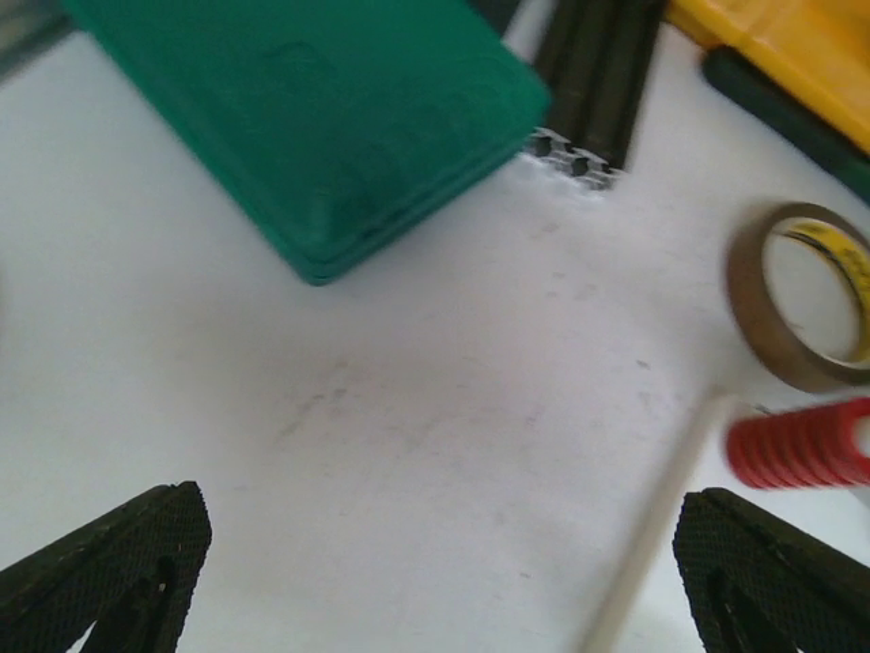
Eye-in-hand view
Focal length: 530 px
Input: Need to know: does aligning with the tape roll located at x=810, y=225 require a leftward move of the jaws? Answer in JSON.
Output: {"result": false}
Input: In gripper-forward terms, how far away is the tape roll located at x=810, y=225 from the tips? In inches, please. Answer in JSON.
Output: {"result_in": 8.2}
